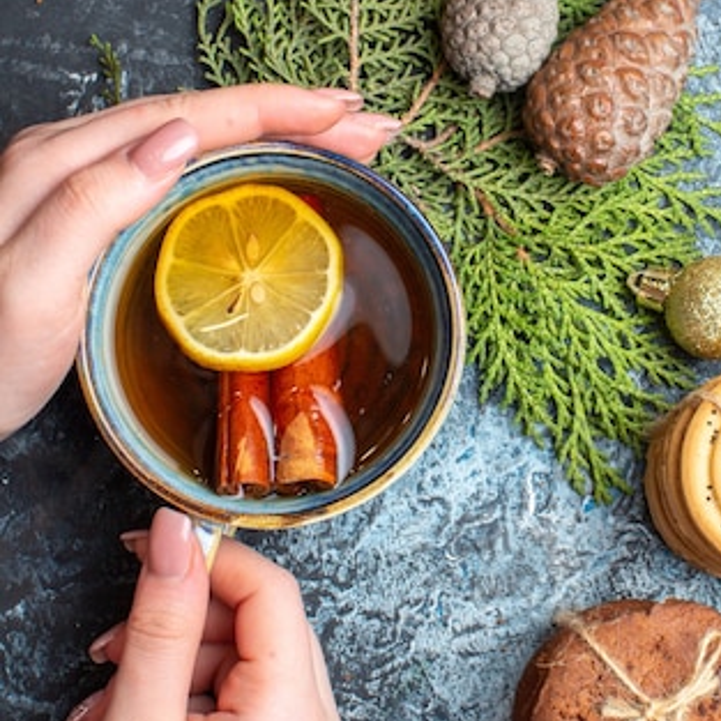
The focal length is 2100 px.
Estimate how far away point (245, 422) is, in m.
0.586
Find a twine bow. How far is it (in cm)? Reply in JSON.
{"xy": [657, 710], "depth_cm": 59.4}
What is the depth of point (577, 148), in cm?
61.3
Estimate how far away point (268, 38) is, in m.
0.637
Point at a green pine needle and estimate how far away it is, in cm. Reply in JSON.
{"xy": [454, 134], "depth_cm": 64.5}
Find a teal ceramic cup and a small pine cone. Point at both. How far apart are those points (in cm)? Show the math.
Teal ceramic cup: at (374, 369), depth ≈ 60.1 cm
Small pine cone: at (618, 74), depth ≈ 61.1 cm
Gap across the image ≈ 11.1 cm
Depth gap = 61.1 - 60.1 = 1.0 cm
Total distance = √(gap across the image² + depth gap²) = √(11.1² + 1.0²) = 11.1 cm
